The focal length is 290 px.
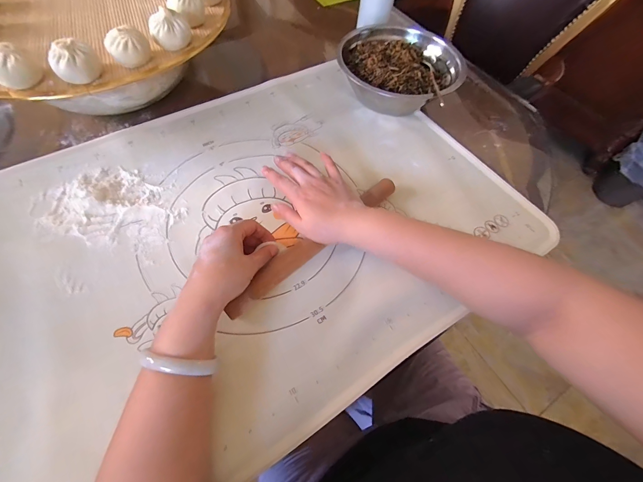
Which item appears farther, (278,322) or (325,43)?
(325,43)

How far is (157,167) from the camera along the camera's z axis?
16.59 inches

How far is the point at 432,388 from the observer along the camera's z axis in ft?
1.64

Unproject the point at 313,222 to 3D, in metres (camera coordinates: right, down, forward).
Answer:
(-0.010, -0.021, 0.334)

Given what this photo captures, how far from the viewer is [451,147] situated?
1.575 feet

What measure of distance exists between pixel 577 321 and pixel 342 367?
21.0 cm

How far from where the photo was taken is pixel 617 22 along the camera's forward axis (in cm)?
115.4

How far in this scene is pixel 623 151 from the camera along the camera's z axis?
53.98 inches

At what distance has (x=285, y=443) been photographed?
27.7 centimetres

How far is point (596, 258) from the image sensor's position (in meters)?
1.28

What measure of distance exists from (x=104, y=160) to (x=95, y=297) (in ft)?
0.70

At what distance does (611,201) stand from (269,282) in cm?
198.8

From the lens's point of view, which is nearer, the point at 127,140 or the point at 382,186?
the point at 382,186

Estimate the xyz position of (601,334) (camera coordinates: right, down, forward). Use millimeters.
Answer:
(221, 74, 238)

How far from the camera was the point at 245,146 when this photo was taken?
0.46 m

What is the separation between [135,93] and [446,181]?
0.48 m

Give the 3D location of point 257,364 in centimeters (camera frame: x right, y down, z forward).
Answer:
(-6.7, 12.8, 30.3)

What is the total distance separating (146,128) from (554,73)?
3.387ft

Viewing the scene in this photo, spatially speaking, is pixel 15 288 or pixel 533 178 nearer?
pixel 15 288

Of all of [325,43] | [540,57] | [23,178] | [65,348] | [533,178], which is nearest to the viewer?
[65,348]

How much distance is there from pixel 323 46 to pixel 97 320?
24.27 inches

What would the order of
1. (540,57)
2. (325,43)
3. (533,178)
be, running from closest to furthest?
(533,178)
(325,43)
(540,57)

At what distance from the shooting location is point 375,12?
1.868 ft
